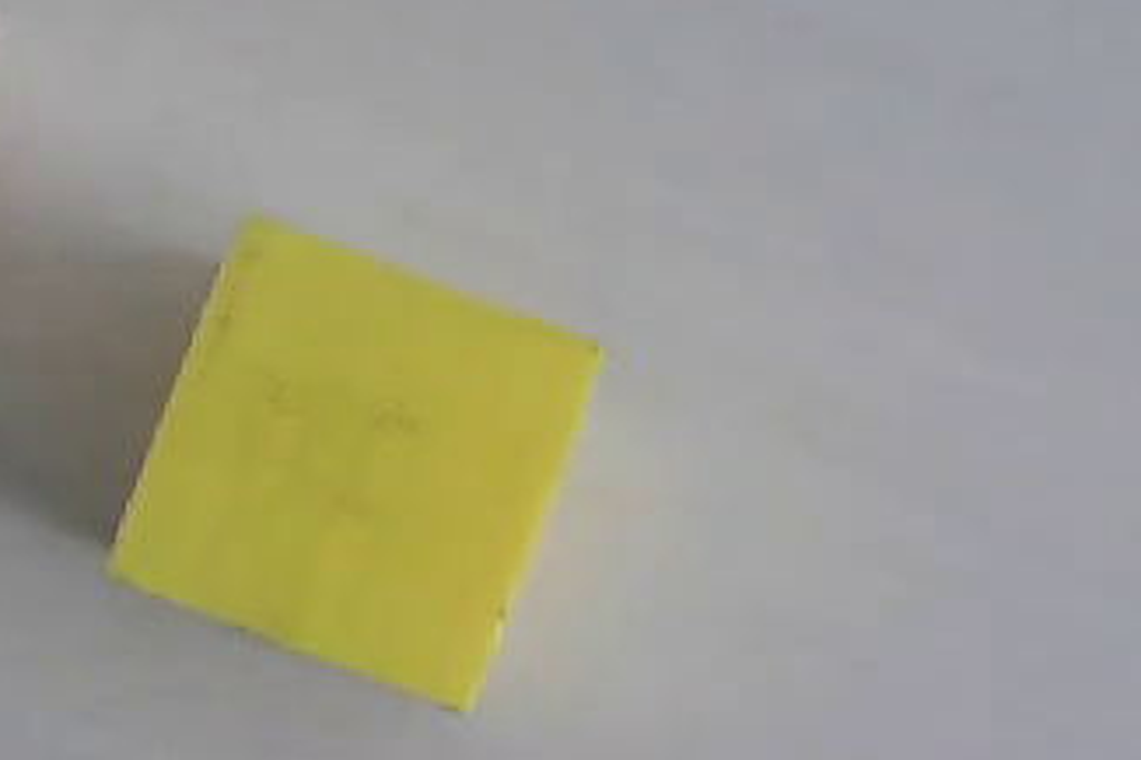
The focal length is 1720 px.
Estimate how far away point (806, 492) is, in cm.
31.7
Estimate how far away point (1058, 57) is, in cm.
32.1
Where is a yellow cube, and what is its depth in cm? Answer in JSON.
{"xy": [372, 429], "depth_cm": 26.1}
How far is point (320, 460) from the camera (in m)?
0.261
